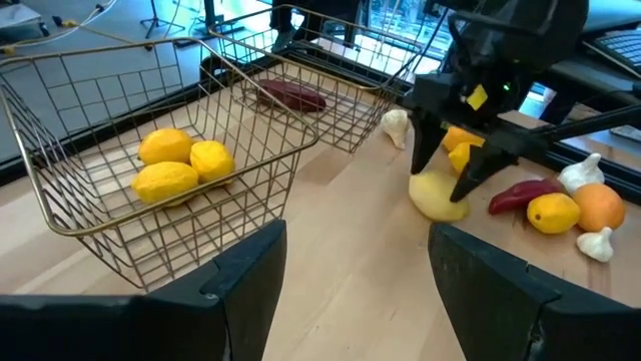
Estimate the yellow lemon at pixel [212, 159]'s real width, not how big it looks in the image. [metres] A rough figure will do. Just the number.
0.04
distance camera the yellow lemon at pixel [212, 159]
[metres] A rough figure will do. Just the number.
0.39
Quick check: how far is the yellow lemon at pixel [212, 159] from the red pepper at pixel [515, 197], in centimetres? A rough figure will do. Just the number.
40
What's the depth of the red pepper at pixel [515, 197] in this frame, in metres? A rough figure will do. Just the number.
0.43
